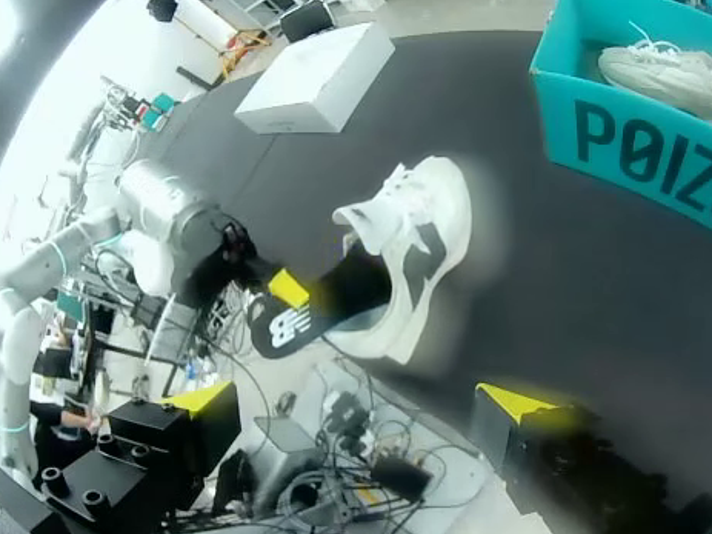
What's the depth of the surface at (552, 434) in this frame in centimetres?
Answer:
6.0
Say which is nearer to the lens: the surface at (337, 308) or the surface at (285, 383).
Answer:
surface at (337, 308)
Which is at less depth: the surface at (532, 337) or the surface at (291, 400)?
Answer:
surface at (532, 337)
